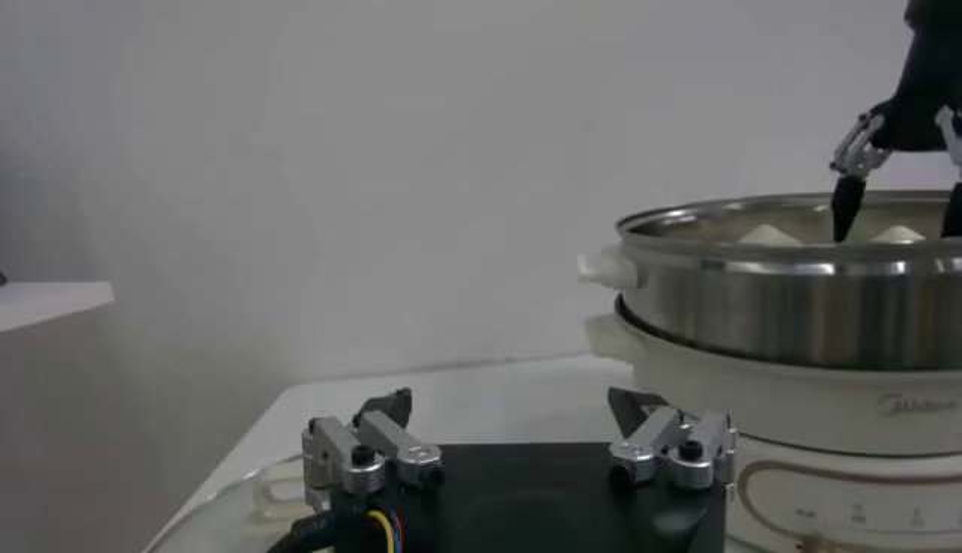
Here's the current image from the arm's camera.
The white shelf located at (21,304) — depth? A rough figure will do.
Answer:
approximately 405 millimetres
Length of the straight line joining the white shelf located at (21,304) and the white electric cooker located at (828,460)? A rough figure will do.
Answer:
approximately 598 millimetres
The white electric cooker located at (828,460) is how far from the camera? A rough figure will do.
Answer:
approximately 283 millimetres
